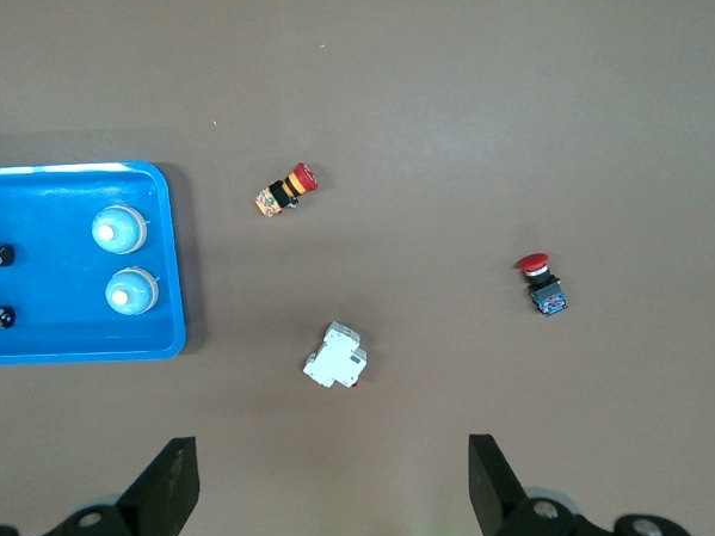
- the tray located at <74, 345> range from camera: 63.8 cm
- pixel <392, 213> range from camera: 61.3 cm
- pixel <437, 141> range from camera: 59.4 cm
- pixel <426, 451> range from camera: 67.7 cm
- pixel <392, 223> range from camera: 61.6 cm
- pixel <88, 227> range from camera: 62.6 cm
